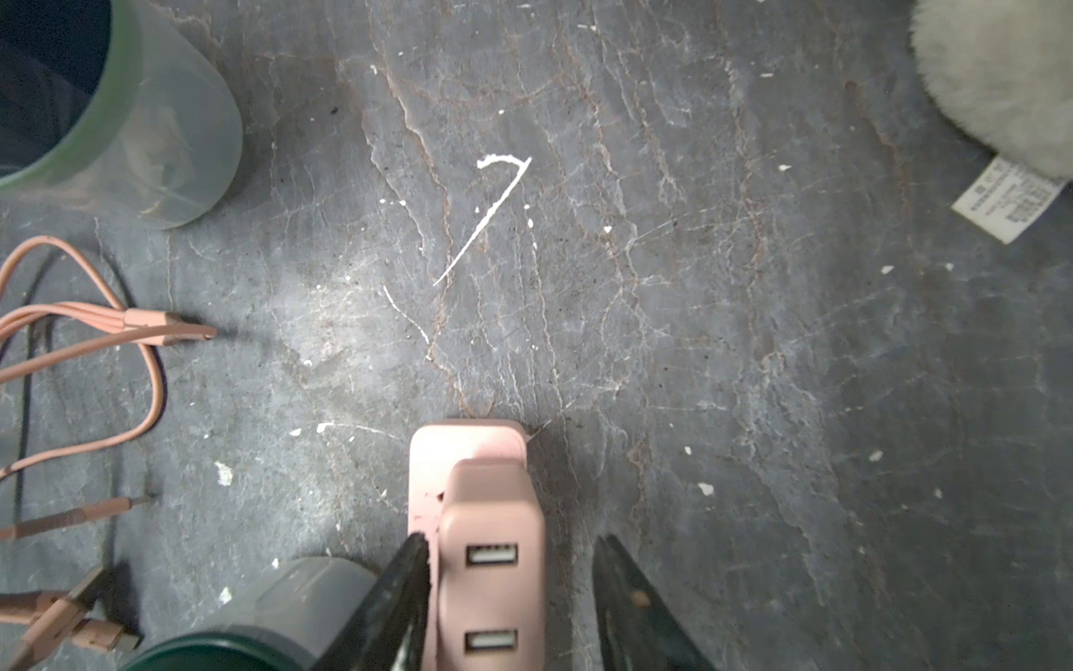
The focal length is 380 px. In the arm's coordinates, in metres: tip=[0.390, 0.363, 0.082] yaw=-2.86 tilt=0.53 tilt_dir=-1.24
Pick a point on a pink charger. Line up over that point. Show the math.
Pink charger: pixel (491, 581)
Going straight down, the gripper lands at: (519, 550)
Error right in the picture ~ -0.005 m
Error up in the picture ~ -0.001 m
Picture right, in the arm's axes = (cos(yaw), sin(yaw)) = (cos(-2.86), sin(-2.86)) = (-0.961, -0.278)
Picture up, in the arm's axes = (-sin(yaw), cos(yaw)) = (0.278, -0.961)
Move = error right * picture right + error up * picture up = -0.005 * (-0.961, -0.278) + (-0.001) * (0.278, -0.961) = (0.005, 0.002) m
Target = tip + move = (0.390, 0.363) + (0.005, 0.002) = (0.395, 0.365) m
Distance to move = sqrt(0.005**2 + 0.002**2) = 0.005 m
Already lined up (within 0.02 m)? 0.005 < 0.02, so yes
